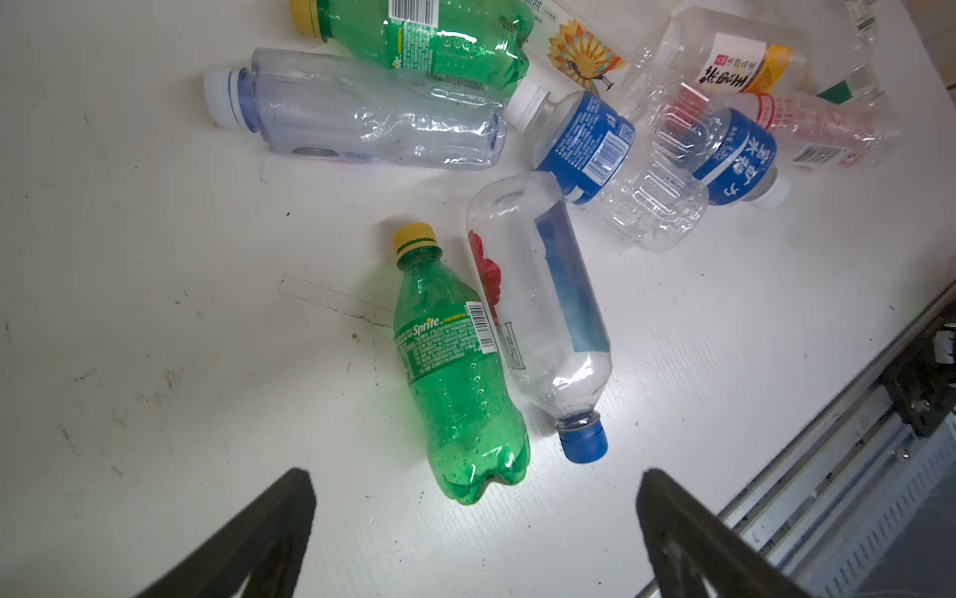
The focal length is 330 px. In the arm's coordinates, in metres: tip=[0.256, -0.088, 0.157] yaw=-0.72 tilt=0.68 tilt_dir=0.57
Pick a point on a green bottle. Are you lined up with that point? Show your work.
Green bottle: at (479, 449)
Going straight down, the gripper lands at: (436, 430)
Gap right in the picture ≈ 0.022 m
Gap up in the picture ≈ -0.009 m
Picture right, in the arm's axes = (cos(yaw), sin(yaw)) = (cos(-0.72), sin(-0.72)) = (0.752, -0.659)
Picture up, in the arm's axes = (-sin(yaw), cos(yaw)) = (0.659, 0.752)
Move = gap right × picture right + gap up × picture up = 0.022 × (0.752, -0.659) + (-0.009) × (0.659, 0.752) = (0.011, -0.021) m
New position = tip + move = (0.256, -0.088) + (0.011, -0.021) = (0.267, -0.109) m
Length of the move = √(0.011² + (-0.021)²) = 0.024 m
Lined up (within 0.02 m)? 0.024 ≥ 0.02, so no
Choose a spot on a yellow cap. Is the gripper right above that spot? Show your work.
Yellow cap: at (416, 235)
Going straight down, the gripper lands at: (436, 430)
Gap right in the picture ≈ -0.013 m
Gap up in the picture ≈ 0.114 m
Picture right, in the arm's axes = (cos(yaw), sin(yaw)) = (cos(-0.72), sin(-0.72)) = (0.752, -0.659)
Picture up, in the arm's axes = (-sin(yaw), cos(yaw)) = (0.659, 0.752)
Move = gap right × picture right + gap up × picture up = -0.013 × (0.752, -0.659) + 0.114 × (0.659, 0.752) = (0.065, 0.094) m
New position = tip + move = (0.256, -0.088) + (0.065, 0.094) = (0.321, 0.006) m
Length of the move = √(0.065² + 0.094²) = 0.114 m
Lined up (within 0.02 m)? 0.114 ≥ 0.02, so no
